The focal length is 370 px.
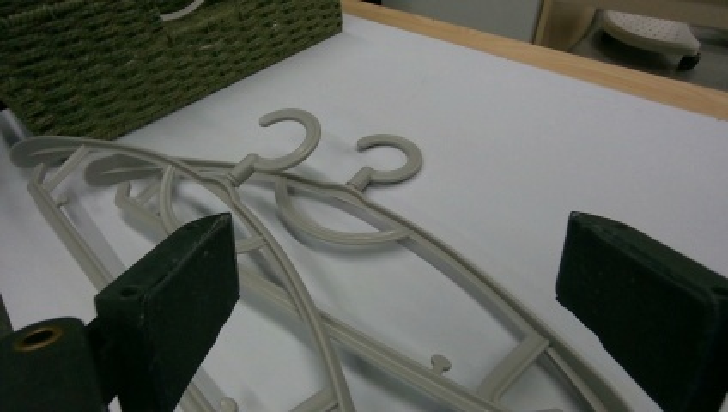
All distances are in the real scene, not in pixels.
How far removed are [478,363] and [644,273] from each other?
14.9cm

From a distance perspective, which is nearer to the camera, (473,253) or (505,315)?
(505,315)

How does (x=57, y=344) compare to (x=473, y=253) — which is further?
(x=473, y=253)

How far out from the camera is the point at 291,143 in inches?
13.79

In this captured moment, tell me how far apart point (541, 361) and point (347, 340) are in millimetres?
104

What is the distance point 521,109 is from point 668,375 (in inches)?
12.99

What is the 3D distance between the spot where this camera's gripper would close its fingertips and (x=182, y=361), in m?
0.064

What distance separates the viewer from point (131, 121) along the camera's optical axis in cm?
38.0

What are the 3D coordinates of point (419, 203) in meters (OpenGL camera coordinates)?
(0.043, 0.002, -0.284)

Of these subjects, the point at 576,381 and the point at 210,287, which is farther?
the point at 576,381

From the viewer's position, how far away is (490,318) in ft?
0.713

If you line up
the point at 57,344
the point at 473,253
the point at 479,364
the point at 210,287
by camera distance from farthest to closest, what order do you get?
1. the point at 473,253
2. the point at 479,364
3. the point at 210,287
4. the point at 57,344

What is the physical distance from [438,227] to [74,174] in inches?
13.16

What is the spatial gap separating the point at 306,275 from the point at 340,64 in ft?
0.979

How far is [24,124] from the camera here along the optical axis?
1.074 feet

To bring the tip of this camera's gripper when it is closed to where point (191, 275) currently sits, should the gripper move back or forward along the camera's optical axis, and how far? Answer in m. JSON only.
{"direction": "back", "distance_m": 0.039}

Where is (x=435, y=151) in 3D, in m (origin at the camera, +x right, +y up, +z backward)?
(0.063, 0.047, -0.325)

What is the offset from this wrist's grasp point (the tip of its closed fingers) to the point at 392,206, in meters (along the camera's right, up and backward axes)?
(0.013, 0.006, -0.172)

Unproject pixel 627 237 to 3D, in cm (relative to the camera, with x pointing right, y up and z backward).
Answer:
(5.6, -0.7, -7.8)

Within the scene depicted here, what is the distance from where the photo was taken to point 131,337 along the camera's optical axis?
6.1 cm

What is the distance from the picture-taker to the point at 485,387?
0.178 metres

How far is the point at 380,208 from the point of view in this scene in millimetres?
270

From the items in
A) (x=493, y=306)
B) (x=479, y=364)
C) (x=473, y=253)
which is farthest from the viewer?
(x=473, y=253)

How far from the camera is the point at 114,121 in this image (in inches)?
14.53

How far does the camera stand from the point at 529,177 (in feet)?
0.962

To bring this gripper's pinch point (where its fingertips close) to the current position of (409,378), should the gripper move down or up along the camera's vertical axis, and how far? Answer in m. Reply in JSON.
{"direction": "down", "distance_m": 0.080}

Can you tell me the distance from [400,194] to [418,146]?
0.062 m
